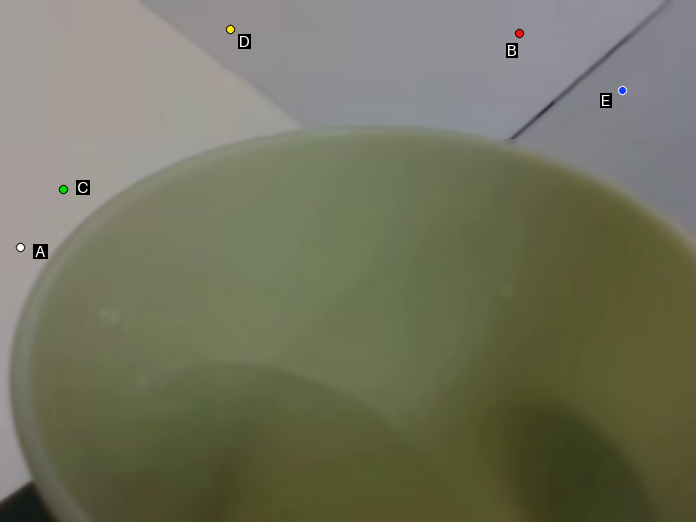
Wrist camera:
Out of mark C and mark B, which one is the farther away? mark B
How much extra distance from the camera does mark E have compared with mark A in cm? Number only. 27.4
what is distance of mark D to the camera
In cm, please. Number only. 64.4
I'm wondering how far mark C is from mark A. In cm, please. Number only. 6.4
